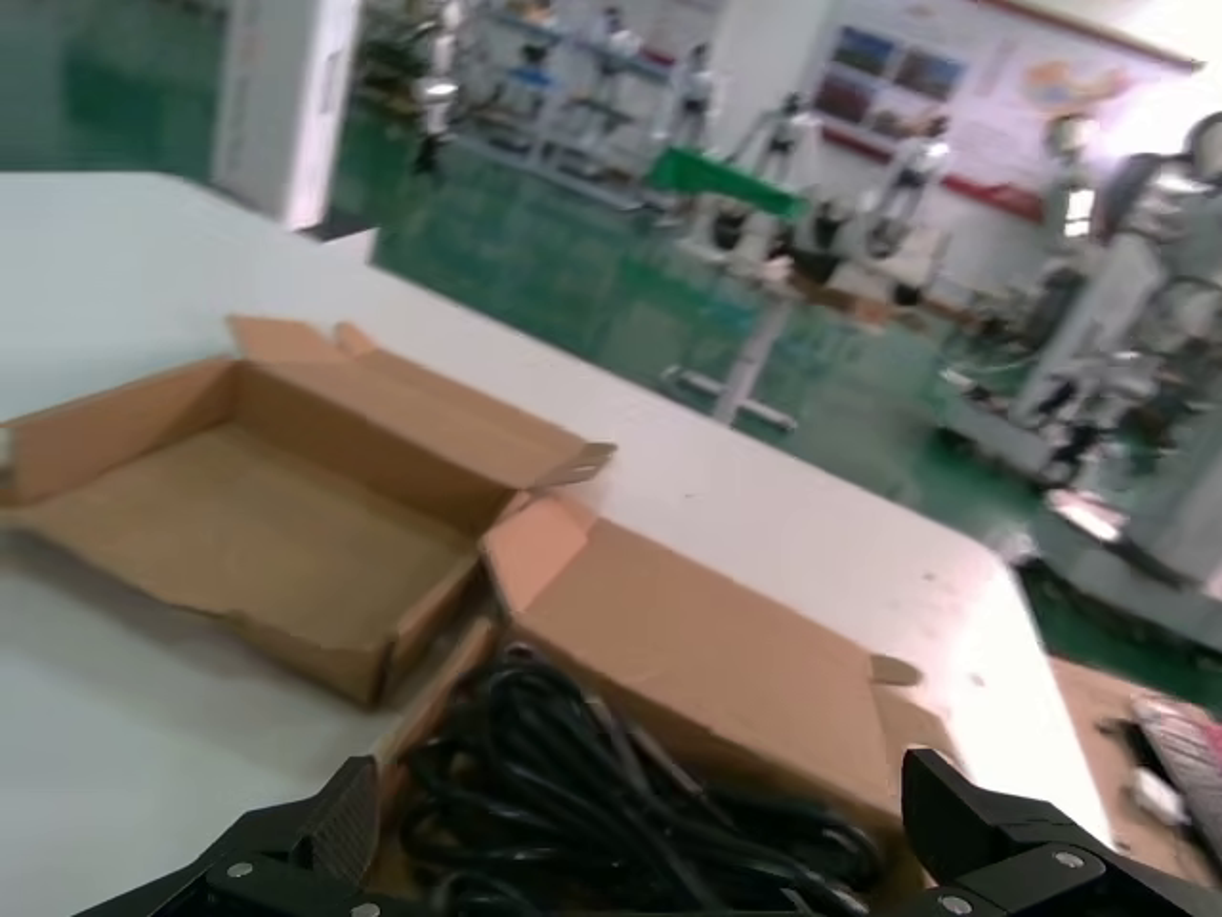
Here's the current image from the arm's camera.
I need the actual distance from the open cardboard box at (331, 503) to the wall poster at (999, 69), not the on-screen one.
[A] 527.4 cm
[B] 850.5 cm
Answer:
[A] 527.4 cm
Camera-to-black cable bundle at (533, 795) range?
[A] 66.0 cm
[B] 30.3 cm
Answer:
[B] 30.3 cm
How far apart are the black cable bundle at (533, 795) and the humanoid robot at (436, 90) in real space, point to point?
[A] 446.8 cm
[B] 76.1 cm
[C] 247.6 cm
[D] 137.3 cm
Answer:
[C] 247.6 cm
